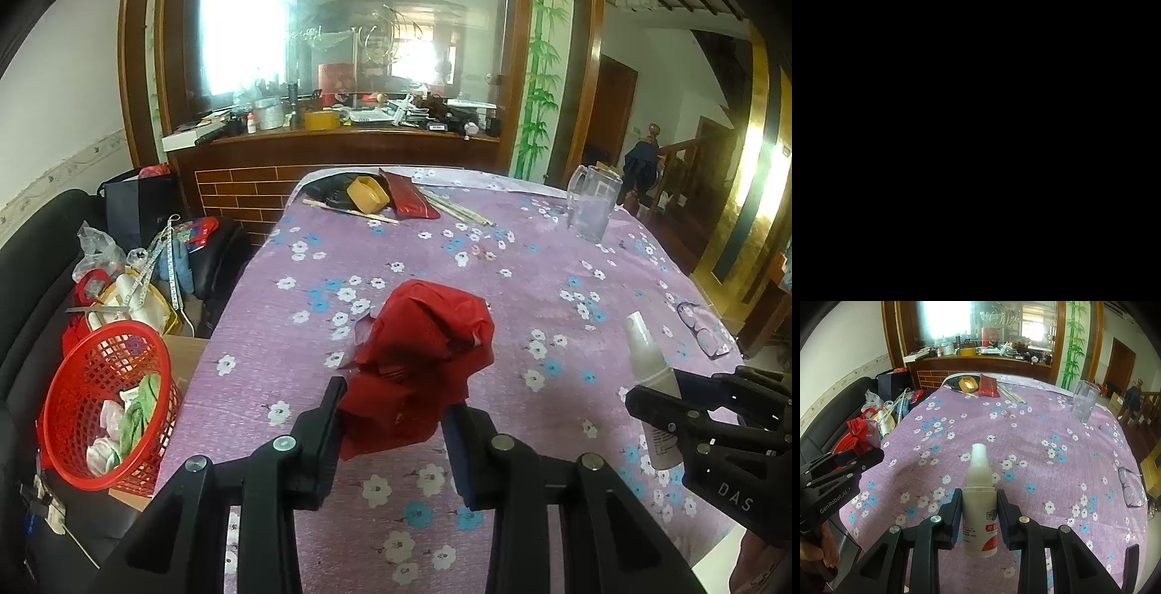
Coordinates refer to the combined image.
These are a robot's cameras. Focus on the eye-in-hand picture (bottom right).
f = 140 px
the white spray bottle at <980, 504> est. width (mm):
27
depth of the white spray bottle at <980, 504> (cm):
10
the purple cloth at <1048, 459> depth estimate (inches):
12
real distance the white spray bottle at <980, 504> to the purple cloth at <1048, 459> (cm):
26
